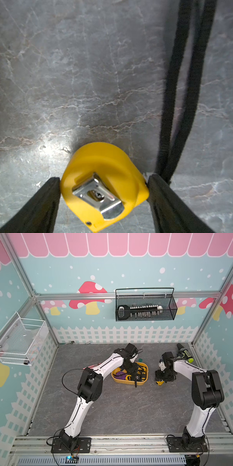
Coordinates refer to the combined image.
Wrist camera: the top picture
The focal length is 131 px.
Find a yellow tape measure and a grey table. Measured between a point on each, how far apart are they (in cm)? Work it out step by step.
Yellow tape measure: pixel (101, 187), depth ≈ 8.0 cm
Grey table: pixel (81, 80), depth ≈ 9.2 cm
Offset in the image plane ≈ 6.5 cm
Depth offset = 9.2 - 8.0 = 1.2 cm
Straight-line distance = sqrt(offset in the image plane^2 + depth offset^2) = sqrt(6.5^2 + 1.2^2) = 6.6 cm
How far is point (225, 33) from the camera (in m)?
0.07
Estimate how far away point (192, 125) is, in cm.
9.1
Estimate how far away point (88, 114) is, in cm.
9.8
